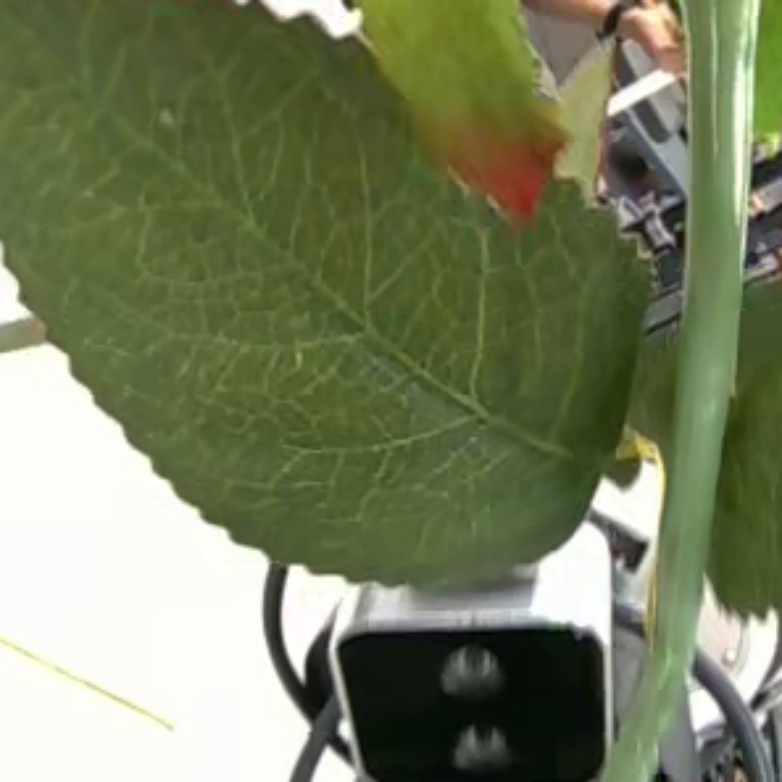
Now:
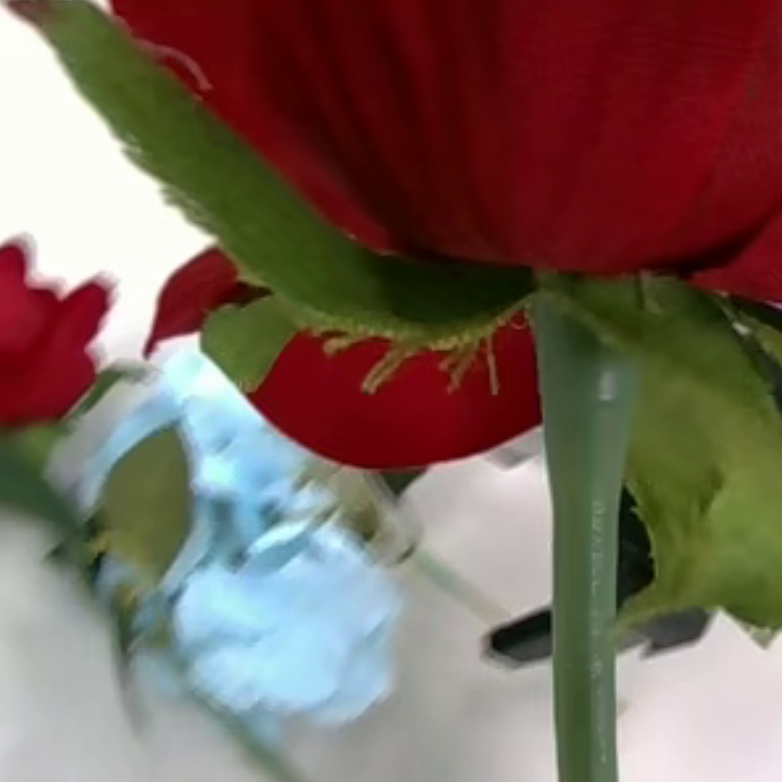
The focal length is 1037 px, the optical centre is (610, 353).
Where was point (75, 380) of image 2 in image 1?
out of view
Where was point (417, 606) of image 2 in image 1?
out of view
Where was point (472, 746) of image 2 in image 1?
out of view
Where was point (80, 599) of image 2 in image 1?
out of view
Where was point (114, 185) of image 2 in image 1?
out of view
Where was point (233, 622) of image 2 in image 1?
out of view
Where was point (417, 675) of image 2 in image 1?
out of view
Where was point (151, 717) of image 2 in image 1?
out of view
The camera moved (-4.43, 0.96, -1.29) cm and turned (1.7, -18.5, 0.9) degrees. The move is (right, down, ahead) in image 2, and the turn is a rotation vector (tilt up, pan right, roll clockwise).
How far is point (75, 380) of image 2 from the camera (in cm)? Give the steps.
Match in image 1: out of view, so can't triangulate
Estimated depth: about 33.1 cm
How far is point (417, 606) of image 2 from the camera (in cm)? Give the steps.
Match in image 1: out of view, so can't triangulate
Estimated depth: about 46.2 cm
